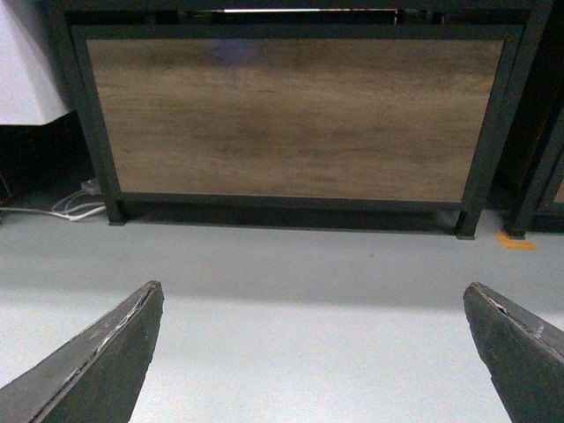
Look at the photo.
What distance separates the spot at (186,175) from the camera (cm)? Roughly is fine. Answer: About 98 centimetres.
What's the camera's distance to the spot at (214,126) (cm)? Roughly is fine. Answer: Approximately 89 centimetres.
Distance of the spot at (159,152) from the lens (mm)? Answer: 947 millimetres.
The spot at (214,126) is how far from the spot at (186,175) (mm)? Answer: The distance is about 173 millimetres.
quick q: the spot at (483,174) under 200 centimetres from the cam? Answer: yes
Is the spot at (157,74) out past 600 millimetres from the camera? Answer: yes
